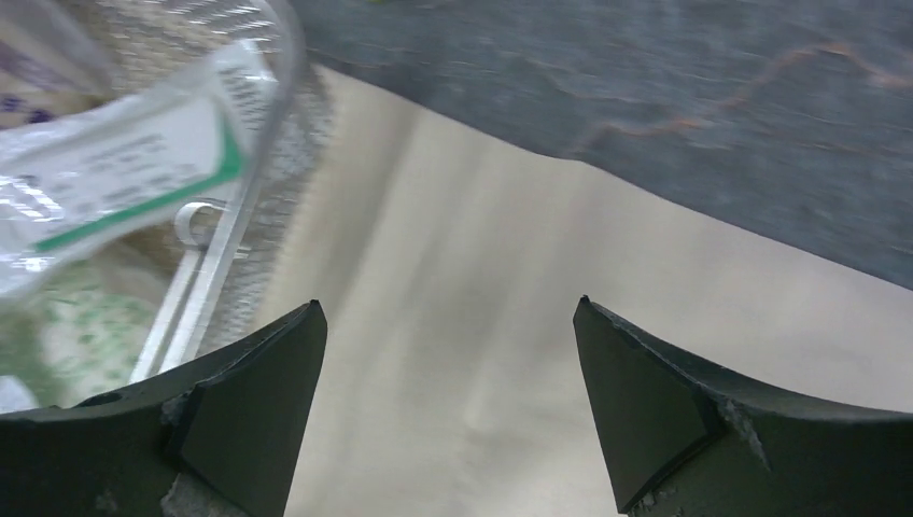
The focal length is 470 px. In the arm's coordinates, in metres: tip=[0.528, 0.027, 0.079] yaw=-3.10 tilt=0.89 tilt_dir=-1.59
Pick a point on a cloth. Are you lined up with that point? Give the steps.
Cloth: at (461, 232)
Going straight down, the gripper lands at: (440, 297)
Offset right in the picture ~ 0.009 m
Offset up in the picture ~ 0.030 m
Picture right, in the arm's axes = (cos(yaw), sin(yaw)) = (cos(-3.10), sin(-3.10)) = (-0.999, -0.042)
Picture up, in the arm's axes = (-sin(yaw), cos(yaw)) = (0.042, -0.999)
Move = offset right * picture right + offset up * picture up = 0.009 * (-0.999, -0.042) + 0.030 * (0.042, -0.999) = (-0.008, -0.030) m
Goal = tip + move = (0.528, 0.027) + (-0.008, -0.030) = (0.520, -0.003) m
Length of the move = sqrt((-0.008)**2 + (-0.030)**2) = 0.031 m
Lined up (within 0.02 m)? 0.031 >= 0.02, so no
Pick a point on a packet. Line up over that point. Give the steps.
Packet: at (102, 167)
Going straight down, the gripper lands at: (440, 297)
Offset right in the picture ~ -0.131 m
Offset up in the picture ~ 0.052 m
Picture right, in the arm's axes = (cos(yaw), sin(yaw)) = (cos(-3.10), sin(-3.10)) = (-0.999, -0.042)
Picture up, in the arm's axes = (-sin(yaw), cos(yaw)) = (0.042, -0.999)
Move = offset right * picture right + offset up * picture up = -0.131 * (-0.999, -0.042) + 0.052 * (0.042, -0.999) = (0.133, -0.046) m
Goal = tip + move = (0.528, 0.027) + (0.133, -0.046) = (0.661, -0.019) m
Length of the move = sqrt(0.133**2 + (-0.046)**2) = 0.141 m
Lined up to begin with (within 0.02 m)? 0.141 >= 0.02, so no
